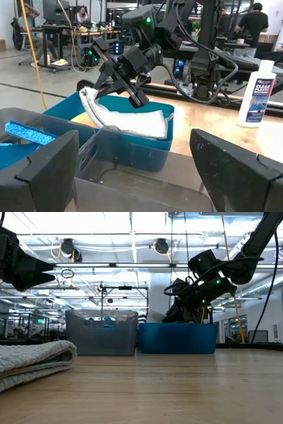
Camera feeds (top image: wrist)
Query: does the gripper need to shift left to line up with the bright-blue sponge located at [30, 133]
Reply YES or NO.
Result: YES.
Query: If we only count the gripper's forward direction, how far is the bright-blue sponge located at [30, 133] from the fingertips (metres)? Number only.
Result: 0.166
